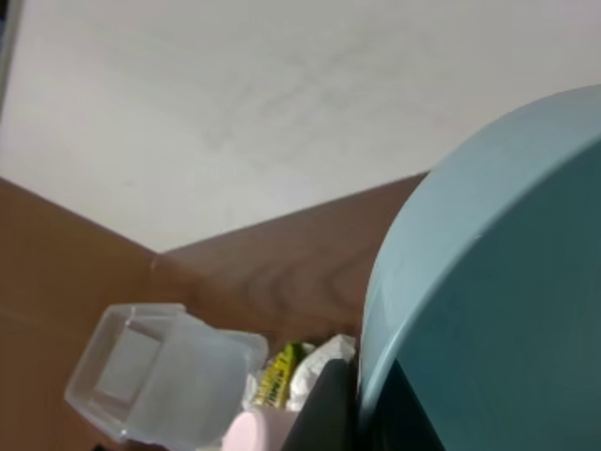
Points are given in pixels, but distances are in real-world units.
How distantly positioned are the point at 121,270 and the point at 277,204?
22.97 inches

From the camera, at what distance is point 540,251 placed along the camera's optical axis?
0.404 ft

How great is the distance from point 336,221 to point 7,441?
80.8 cm

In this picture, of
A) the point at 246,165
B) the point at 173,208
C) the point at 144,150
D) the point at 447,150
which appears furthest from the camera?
the point at 173,208

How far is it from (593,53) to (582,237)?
225 mm

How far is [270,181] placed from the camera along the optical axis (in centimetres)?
63.6

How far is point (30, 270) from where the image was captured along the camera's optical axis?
3.513 feet

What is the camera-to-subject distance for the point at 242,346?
1.883ft

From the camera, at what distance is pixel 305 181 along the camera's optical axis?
60.2 cm

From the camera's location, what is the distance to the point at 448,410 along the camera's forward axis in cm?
12.9

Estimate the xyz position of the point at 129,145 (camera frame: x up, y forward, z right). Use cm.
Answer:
(10.2, 69.6, -21.5)

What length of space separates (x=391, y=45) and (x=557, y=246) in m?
0.263

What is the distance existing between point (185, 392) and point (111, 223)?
0.645 m

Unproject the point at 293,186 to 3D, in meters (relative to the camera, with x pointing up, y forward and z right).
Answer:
(0.045, 0.622, -0.006)

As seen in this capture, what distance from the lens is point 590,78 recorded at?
31.1cm

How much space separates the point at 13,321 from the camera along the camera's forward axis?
1045 millimetres

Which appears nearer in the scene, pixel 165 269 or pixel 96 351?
pixel 96 351

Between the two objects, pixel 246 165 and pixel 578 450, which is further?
pixel 246 165

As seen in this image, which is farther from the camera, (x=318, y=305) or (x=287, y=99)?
(x=318, y=305)

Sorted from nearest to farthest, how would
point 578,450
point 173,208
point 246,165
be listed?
point 578,450 → point 246,165 → point 173,208

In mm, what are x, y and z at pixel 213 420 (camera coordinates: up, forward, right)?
(-194, 548, -85)

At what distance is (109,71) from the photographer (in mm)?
535

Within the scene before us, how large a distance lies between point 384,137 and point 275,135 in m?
0.119
